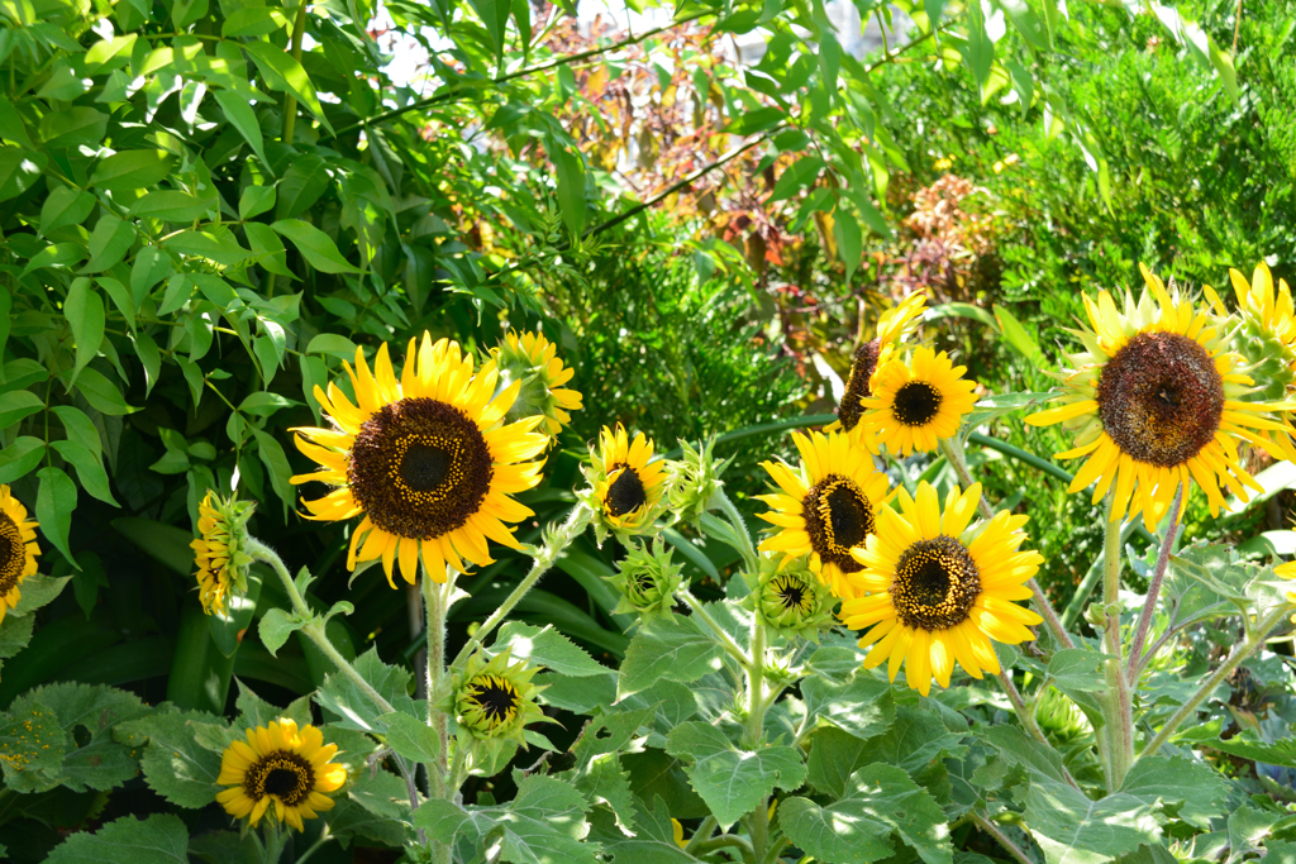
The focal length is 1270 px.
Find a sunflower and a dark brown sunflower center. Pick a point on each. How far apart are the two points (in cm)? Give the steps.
Sunflower: at (423, 461), depth ≈ 70.5 cm
Dark brown sunflower center: at (420, 468), depth ≈ 70.5 cm
Offset in the image plane ≈ 0.5 cm
Depth offset = 70.5 − 70.5 = 0.0 cm
Straight-line distance = √(offset in the image plane² + depth offset²) = √(0.5² + 0.0²) = 0.5 cm
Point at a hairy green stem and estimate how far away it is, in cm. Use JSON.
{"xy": [530, 578], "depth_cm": 78.7}
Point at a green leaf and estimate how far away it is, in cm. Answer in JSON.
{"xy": [733, 769], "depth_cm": 78.7}
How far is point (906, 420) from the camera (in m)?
0.891
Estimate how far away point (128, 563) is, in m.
1.193
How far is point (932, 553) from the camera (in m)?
0.792
